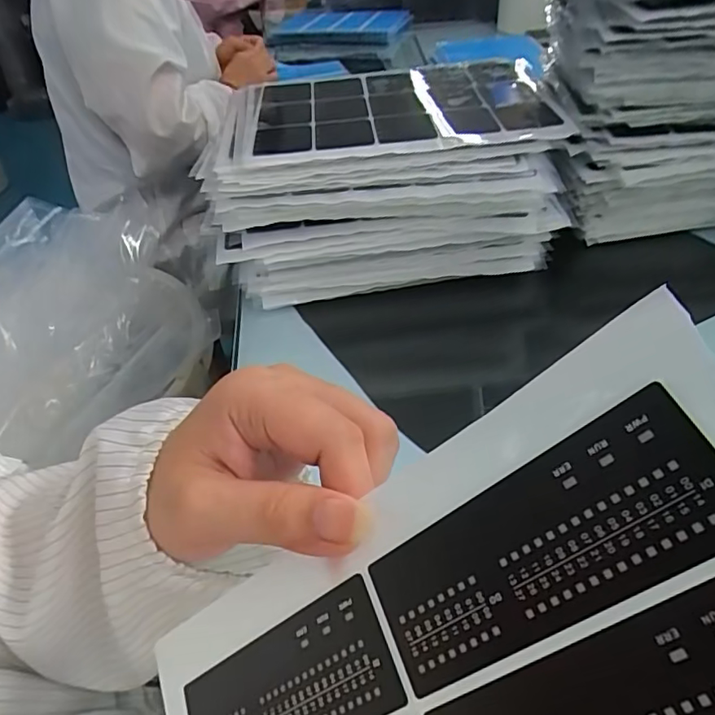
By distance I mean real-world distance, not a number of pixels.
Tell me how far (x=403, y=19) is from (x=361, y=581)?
1.246m

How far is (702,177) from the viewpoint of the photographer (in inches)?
19.23

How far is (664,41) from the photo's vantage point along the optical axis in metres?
0.404

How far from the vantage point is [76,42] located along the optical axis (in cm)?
77.5

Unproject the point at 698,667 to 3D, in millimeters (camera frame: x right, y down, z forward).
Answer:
(67, 61, 106)

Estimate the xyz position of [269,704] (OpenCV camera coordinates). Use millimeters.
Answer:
(-28, 110, 172)

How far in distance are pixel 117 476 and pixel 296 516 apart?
0.079 m

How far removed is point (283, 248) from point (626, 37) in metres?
0.311

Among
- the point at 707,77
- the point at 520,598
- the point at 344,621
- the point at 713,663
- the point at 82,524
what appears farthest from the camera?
the point at 707,77

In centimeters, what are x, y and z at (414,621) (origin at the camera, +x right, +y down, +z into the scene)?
(1.6, 7.2, 14.7)

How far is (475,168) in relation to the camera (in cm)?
45.1

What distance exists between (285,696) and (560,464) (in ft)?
0.371

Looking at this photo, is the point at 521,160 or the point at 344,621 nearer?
the point at 344,621

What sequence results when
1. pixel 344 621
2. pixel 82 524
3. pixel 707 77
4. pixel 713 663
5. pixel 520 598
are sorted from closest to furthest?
pixel 713 663
pixel 520 598
pixel 344 621
pixel 82 524
pixel 707 77

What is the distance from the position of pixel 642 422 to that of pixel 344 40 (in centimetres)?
128.2

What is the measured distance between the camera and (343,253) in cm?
49.5

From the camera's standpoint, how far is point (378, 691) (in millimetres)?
150

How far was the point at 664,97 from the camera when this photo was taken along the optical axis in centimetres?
45.5

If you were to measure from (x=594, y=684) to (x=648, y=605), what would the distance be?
0.021 meters

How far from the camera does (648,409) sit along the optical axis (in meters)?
0.123

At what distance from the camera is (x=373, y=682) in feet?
0.496

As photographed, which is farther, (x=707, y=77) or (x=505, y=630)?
(x=707, y=77)

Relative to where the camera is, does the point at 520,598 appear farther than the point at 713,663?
Yes
